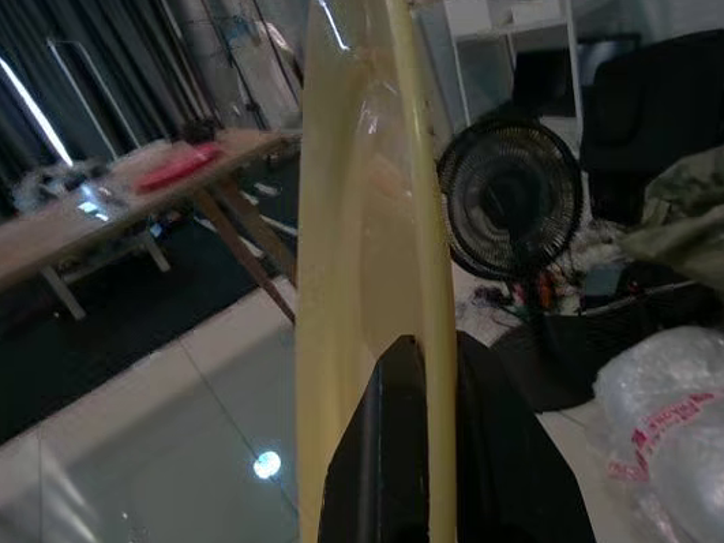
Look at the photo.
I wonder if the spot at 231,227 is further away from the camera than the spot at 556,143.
Yes.
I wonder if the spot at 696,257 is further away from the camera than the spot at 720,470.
Yes.
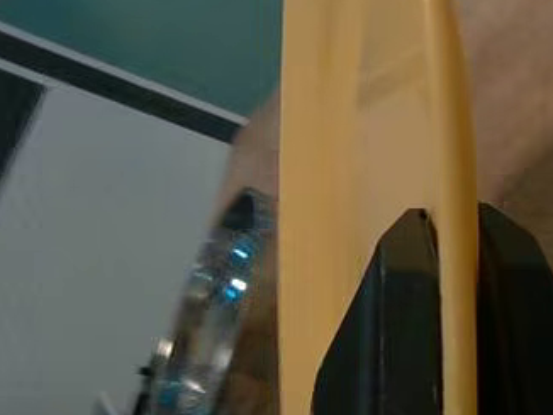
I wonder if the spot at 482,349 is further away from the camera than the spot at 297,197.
No.
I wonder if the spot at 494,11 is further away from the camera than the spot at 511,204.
Yes.
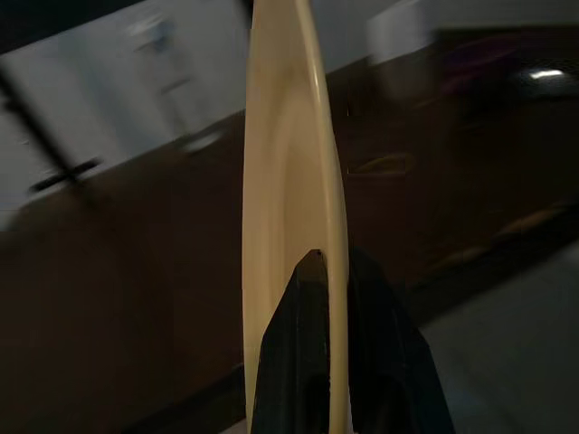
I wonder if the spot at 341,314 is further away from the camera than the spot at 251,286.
No.
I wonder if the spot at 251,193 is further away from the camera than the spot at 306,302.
Yes.
